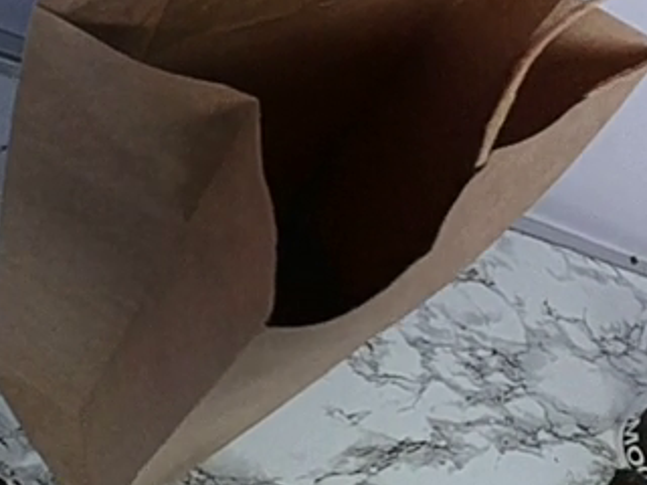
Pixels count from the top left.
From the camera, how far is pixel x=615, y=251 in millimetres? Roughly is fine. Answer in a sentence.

Pixel x=615, y=251 has a depth from the camera of 732 millimeters.

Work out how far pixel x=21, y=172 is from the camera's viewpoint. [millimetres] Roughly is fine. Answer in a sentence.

Relative to the camera, pixel x=21, y=172 sits at a depth of 197 millimeters.

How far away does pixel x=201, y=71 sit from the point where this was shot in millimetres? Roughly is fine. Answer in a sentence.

The range from the camera to pixel x=201, y=71 is 247 millimeters.

